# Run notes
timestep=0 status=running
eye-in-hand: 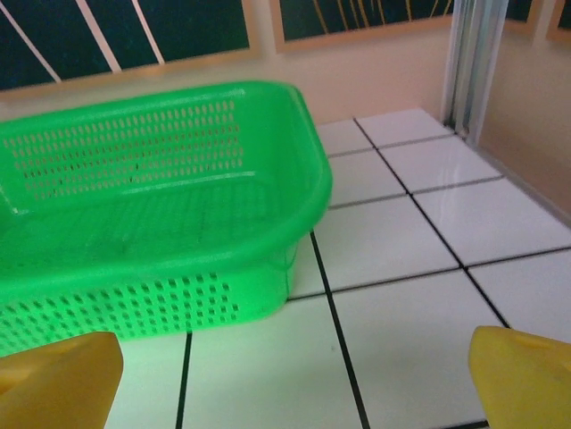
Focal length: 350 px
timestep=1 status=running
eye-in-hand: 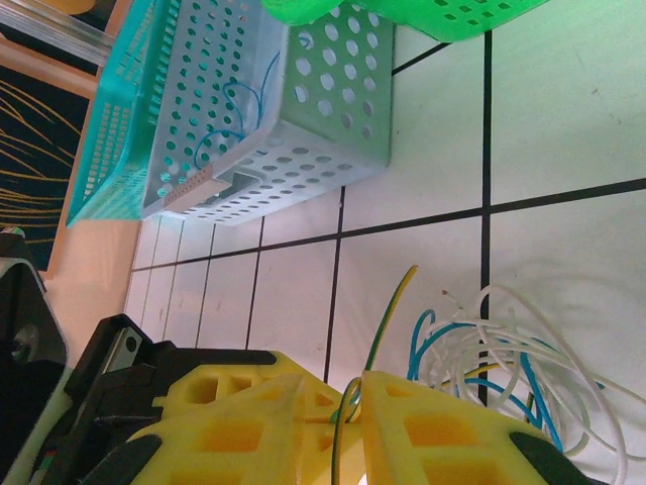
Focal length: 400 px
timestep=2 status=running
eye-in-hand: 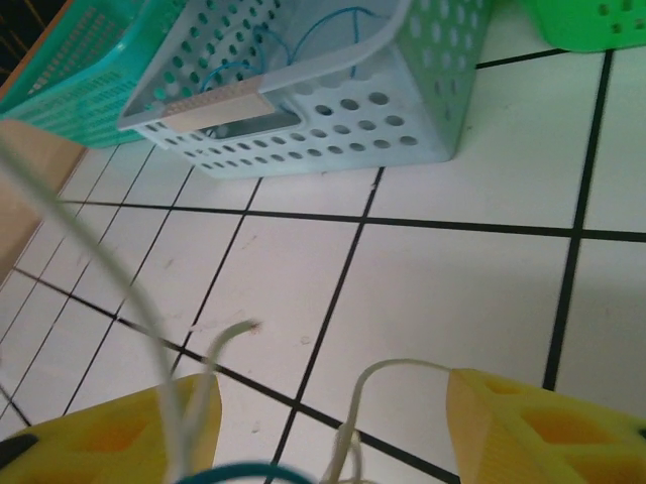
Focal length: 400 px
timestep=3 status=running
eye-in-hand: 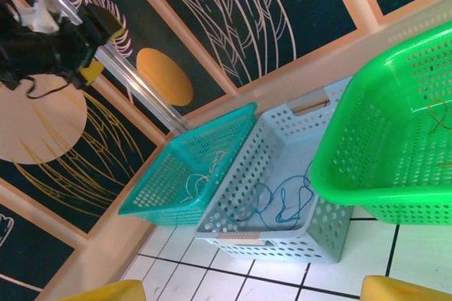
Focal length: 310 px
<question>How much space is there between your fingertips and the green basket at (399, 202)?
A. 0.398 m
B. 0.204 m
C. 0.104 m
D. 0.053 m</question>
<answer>B. 0.204 m</answer>
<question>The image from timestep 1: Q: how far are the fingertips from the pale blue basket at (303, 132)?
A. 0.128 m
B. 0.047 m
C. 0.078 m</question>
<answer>A. 0.128 m</answer>
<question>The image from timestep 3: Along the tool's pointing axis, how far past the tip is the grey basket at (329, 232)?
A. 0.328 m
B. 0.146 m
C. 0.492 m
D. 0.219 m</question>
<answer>D. 0.219 m</answer>
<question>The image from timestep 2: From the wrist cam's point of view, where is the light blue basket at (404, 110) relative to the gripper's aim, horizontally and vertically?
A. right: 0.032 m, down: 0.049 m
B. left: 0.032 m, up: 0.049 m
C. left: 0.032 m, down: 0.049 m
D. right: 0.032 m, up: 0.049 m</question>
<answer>D. right: 0.032 m, up: 0.049 m</answer>
